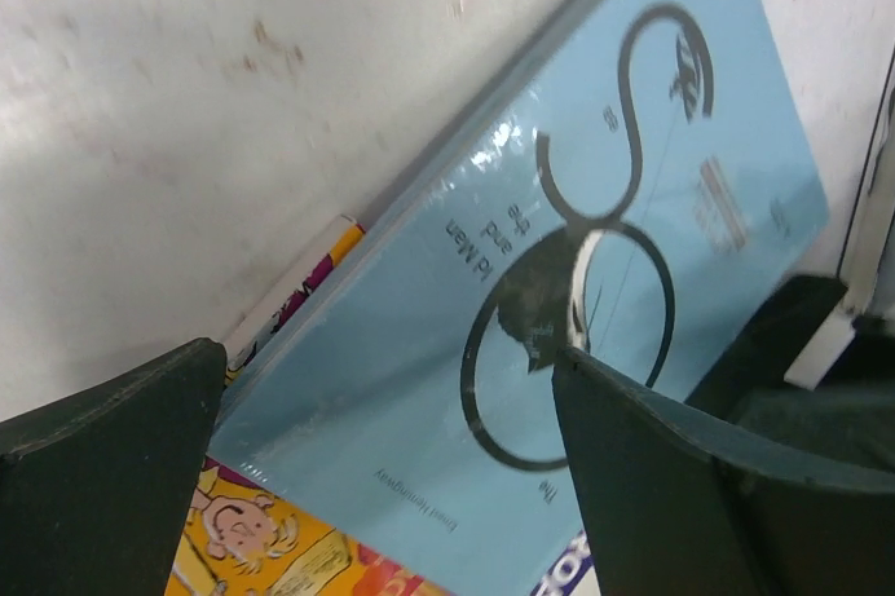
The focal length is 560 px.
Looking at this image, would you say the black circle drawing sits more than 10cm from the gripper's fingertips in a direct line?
no
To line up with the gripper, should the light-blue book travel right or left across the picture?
left
